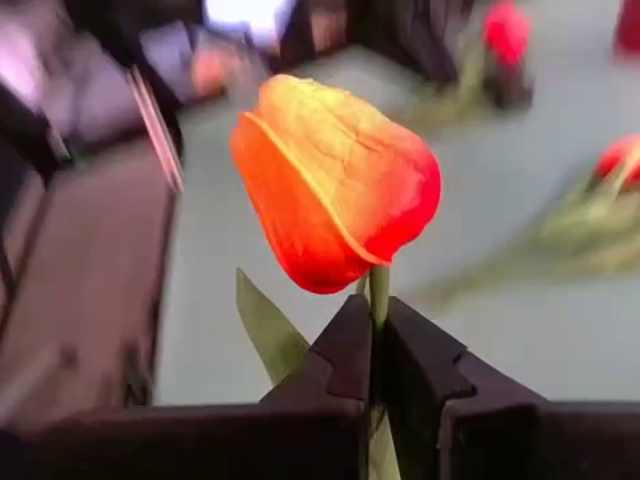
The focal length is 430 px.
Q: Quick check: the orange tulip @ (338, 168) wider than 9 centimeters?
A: no
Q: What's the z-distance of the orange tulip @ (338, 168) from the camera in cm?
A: 8.7
